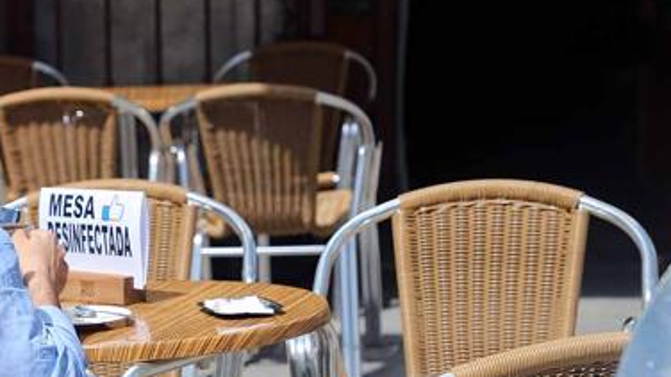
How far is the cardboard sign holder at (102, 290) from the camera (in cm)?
688.7
